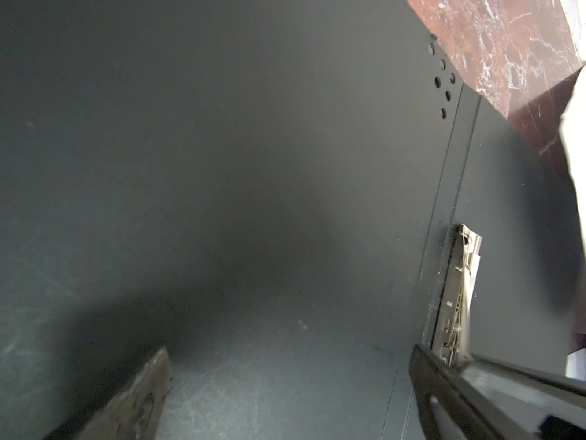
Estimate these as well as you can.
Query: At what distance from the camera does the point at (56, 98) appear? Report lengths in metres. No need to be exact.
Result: 0.08 metres
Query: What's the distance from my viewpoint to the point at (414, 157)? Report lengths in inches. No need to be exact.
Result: 7 inches
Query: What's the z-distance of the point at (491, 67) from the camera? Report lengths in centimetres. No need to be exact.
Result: 23 centimetres
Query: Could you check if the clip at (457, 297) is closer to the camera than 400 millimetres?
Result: yes
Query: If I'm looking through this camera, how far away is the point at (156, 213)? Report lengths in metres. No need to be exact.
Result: 0.10 metres
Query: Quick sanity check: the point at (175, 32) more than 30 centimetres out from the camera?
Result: no
